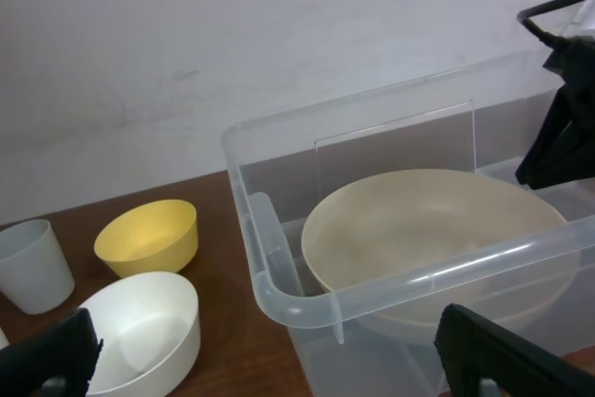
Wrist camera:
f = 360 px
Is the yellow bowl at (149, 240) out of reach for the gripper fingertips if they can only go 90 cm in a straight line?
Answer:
No
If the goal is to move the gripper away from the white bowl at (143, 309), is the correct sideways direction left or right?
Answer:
Right
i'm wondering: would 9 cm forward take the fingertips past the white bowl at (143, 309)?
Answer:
No
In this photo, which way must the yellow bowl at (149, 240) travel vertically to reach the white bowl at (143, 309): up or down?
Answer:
Down
